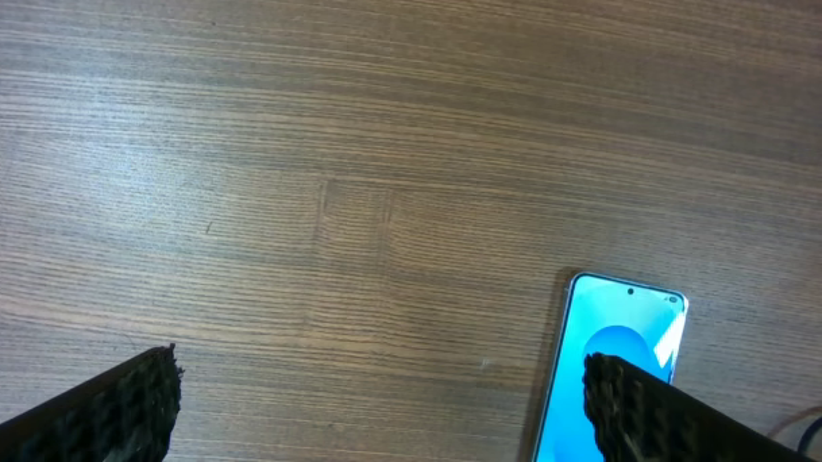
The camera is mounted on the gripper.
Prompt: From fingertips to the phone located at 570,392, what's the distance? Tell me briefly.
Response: The separation between the fingertips and the phone located at 570,392 measures 19.5 cm.

